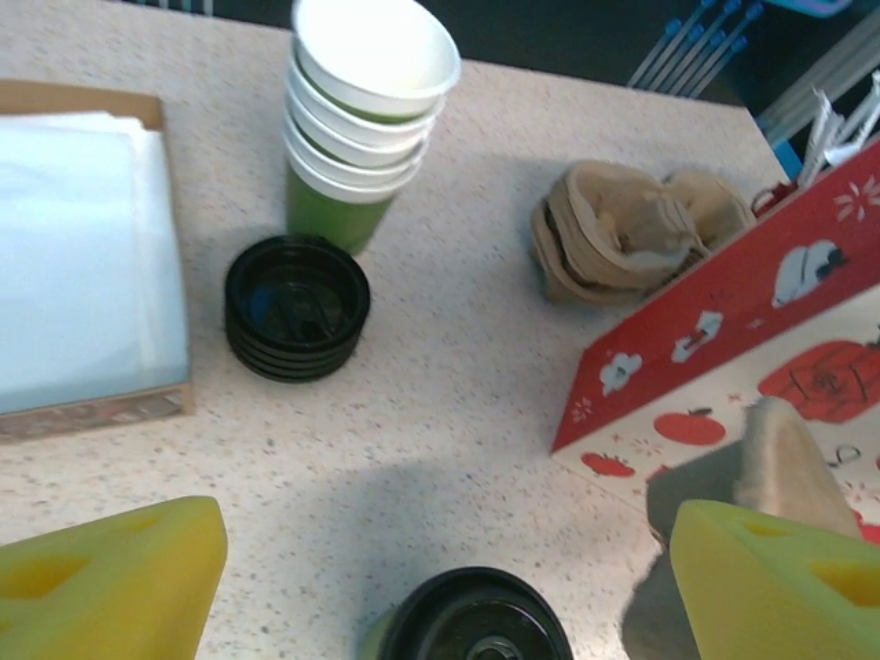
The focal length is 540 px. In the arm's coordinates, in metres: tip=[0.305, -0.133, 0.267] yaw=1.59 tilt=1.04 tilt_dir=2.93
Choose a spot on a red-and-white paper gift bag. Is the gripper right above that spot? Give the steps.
Red-and-white paper gift bag: at (714, 319)
Spot straight below the gripper: (282, 599)
Error right in the picture ≈ 0.205 m
Error up in the picture ≈ 0.145 m
Picture right, in the arm's axes = (cos(yaw), sin(yaw)) = (cos(1.59), sin(1.59)) = (-0.019, 1.000)
Picture up, in the arm's axes = (-sin(yaw), cos(yaw)) = (-1.000, -0.019)
Move = error right · picture right + error up · picture up = 0.205 · (-0.019, 1.000) + 0.145 · (-1.000, -0.019) = (-0.149, 0.202) m
Goal = tip + move = (0.305, -0.133) + (-0.149, 0.202) = (0.156, 0.069) m
Length of the move = √((-0.149)² + 0.202²) = 0.251 m
Lined up (within 0.02 m)? 0.251 ≥ 0.02, so no
